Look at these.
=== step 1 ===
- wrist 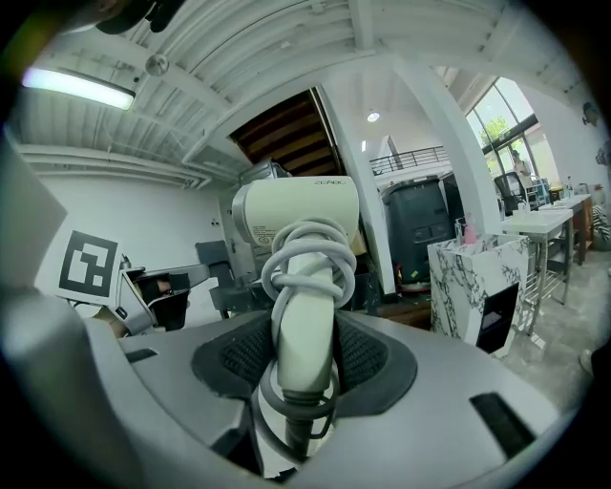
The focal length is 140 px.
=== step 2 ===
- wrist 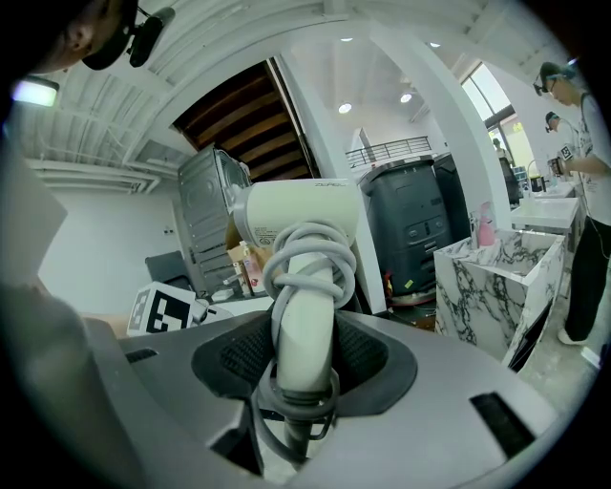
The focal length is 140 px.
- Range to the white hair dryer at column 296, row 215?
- 12cm
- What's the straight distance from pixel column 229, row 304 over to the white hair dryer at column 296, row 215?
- 71cm
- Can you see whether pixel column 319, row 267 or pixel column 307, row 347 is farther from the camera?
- pixel column 319, row 267
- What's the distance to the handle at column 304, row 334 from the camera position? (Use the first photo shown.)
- 8cm
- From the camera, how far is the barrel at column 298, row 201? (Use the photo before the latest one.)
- 12cm
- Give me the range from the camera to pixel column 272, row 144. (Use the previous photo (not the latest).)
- 188cm
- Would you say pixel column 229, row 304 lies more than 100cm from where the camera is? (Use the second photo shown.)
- no
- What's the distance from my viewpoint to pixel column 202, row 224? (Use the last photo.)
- 102cm
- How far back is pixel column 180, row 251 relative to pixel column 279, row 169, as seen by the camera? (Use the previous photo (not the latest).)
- 32cm
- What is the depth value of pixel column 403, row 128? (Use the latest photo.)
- 371cm
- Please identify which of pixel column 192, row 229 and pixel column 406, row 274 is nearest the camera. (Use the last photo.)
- pixel column 406, row 274
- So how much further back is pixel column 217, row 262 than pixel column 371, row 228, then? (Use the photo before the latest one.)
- 119cm
